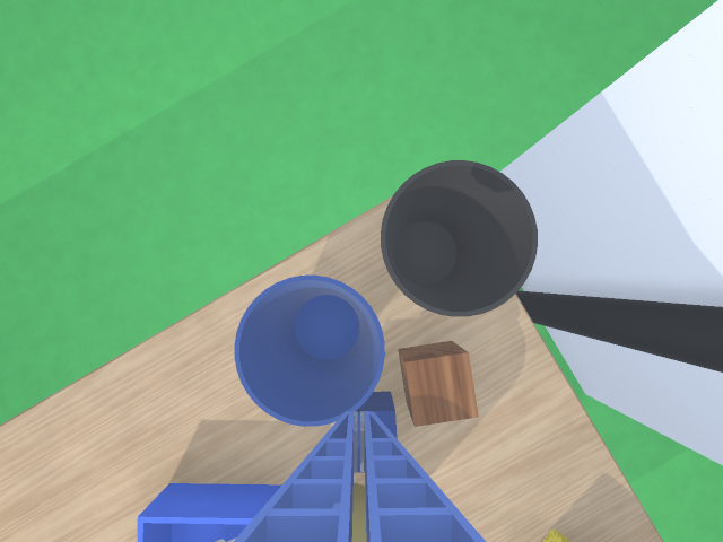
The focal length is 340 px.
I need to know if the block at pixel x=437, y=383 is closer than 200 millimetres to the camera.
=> no
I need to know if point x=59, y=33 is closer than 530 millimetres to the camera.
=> no
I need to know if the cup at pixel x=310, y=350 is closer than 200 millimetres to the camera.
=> no
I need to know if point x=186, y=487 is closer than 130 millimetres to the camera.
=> no
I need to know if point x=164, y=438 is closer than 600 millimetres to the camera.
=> yes
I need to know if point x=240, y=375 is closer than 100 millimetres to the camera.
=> no
